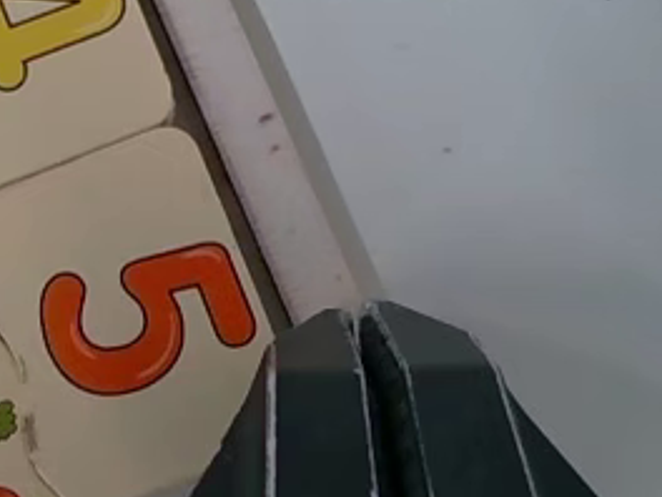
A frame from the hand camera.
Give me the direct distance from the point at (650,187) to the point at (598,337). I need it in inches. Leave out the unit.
0.7

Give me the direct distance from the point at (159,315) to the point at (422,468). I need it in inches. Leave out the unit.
1.6

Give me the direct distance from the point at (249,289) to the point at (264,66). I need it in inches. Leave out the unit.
1.0

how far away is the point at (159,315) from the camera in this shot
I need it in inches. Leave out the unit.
4.0

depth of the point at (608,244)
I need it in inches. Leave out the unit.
4.4

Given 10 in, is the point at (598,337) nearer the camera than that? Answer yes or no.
yes

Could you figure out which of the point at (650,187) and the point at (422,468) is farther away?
point at (650,187)

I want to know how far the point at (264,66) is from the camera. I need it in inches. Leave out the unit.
4.3

